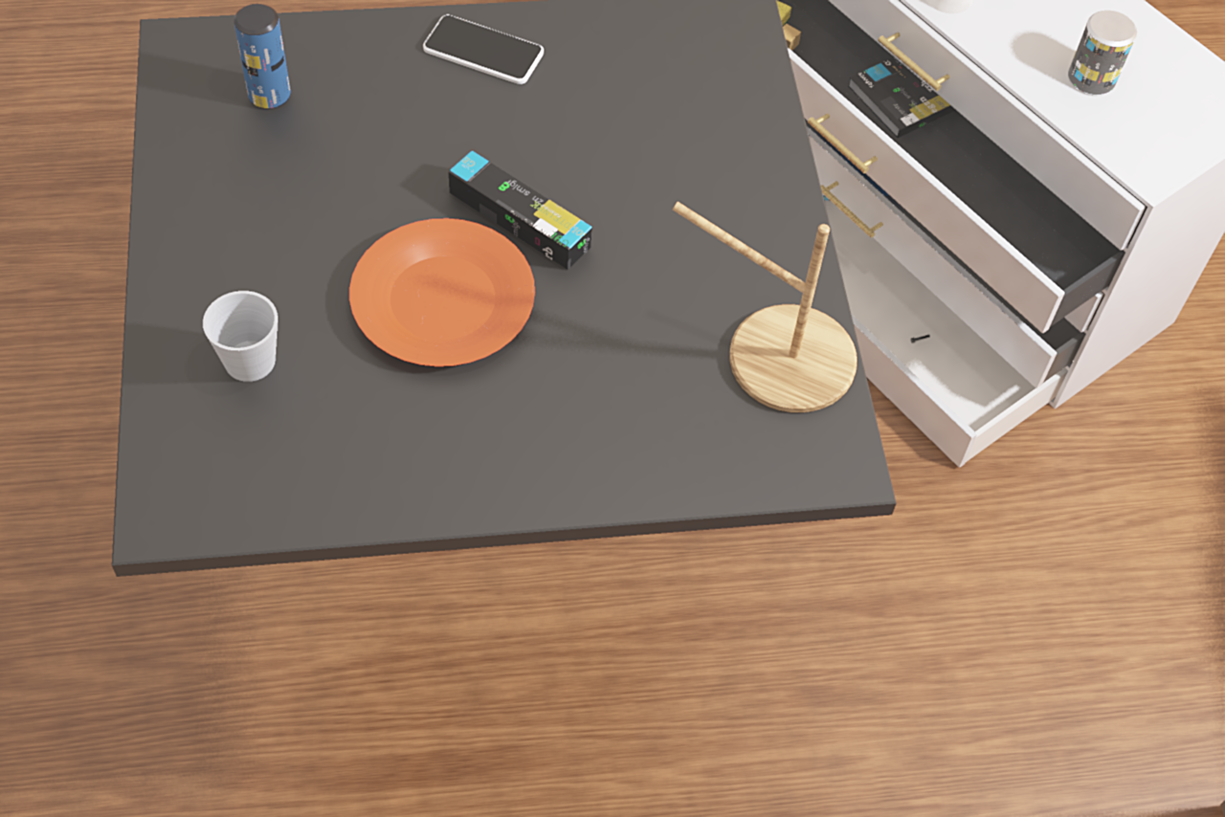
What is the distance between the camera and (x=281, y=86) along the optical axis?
2083 millimetres

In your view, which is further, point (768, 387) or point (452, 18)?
point (452, 18)

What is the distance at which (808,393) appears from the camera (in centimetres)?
189.1

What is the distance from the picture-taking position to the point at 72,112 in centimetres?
312.3

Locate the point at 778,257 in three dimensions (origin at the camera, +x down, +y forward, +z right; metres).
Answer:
(-0.181, 2.014, 0.200)

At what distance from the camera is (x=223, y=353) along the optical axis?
1825mm

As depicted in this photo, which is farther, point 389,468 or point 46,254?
point 46,254

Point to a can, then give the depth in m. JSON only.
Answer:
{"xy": [262, 55], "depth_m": 2.026}

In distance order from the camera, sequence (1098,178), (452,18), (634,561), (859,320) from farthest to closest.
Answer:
(859,320)
(634,561)
(1098,178)
(452,18)

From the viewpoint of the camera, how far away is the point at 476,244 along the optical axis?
78.27 inches

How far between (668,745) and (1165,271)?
1.103m

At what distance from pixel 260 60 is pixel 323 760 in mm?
1031

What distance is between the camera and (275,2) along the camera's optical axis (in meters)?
3.305

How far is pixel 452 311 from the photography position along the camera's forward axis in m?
1.942

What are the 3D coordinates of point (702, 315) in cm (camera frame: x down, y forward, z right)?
(-10.9, 196.1, 10.6)

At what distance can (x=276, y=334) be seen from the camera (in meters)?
1.847

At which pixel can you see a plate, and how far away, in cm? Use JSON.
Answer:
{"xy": [442, 292], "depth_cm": 195.7}

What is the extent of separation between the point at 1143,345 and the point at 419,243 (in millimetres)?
1507

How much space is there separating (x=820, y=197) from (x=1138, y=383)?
1077 mm
